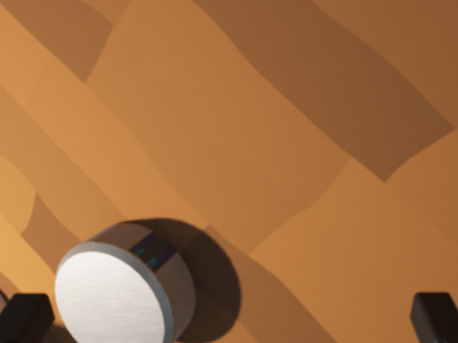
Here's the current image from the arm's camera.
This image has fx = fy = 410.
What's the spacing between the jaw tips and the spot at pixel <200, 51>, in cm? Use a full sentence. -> Right now, the spot at pixel <200, 51> is 14.4 centimeters from the gripper tips.
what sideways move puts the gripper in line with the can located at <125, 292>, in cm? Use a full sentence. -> With respect to the gripper tips, the lateral displacement of the can located at <125, 292> is 7.0 centimeters to the left.
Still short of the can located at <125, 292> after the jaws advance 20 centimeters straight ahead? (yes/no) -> no
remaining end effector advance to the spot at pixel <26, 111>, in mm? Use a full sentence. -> Projected onto the approach axis, the distance from the fingertips to the spot at pixel <26, 111> comes to 168 millimeters.
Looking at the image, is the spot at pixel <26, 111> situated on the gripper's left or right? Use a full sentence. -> With respect to the fingers, the spot at pixel <26, 111> is located on the left.
